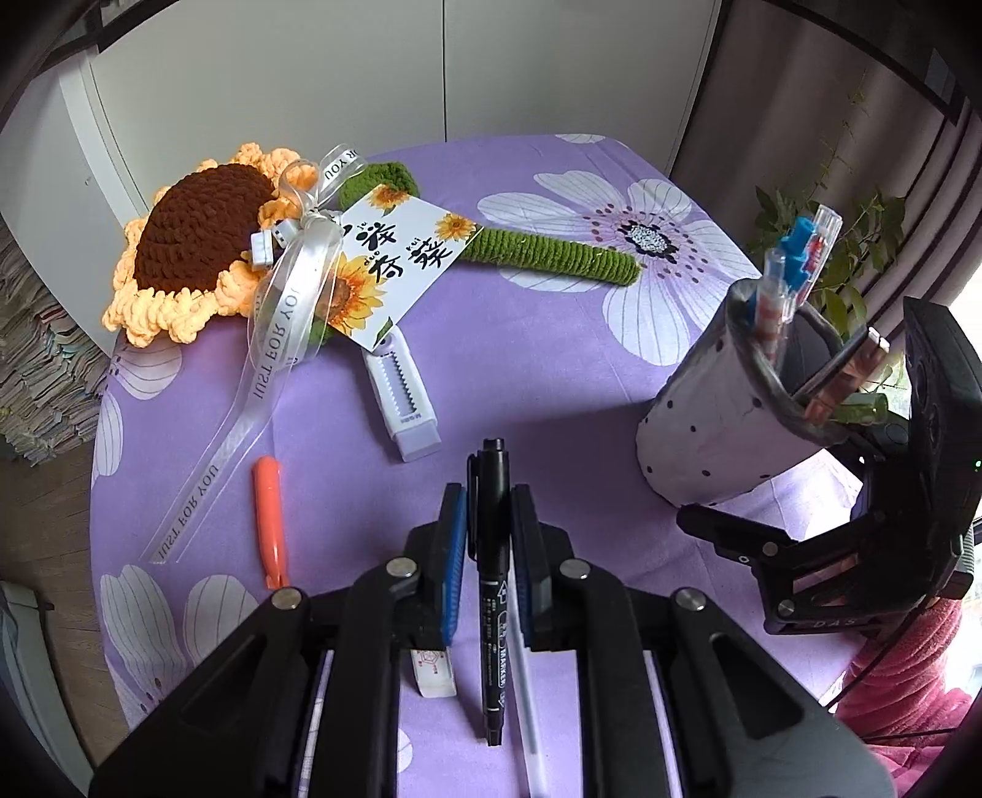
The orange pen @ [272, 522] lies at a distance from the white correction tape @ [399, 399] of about 3.5 inches.
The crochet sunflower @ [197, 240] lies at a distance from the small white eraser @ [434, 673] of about 11.1 inches.
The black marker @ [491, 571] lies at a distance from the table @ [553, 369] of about 5.0 inches.
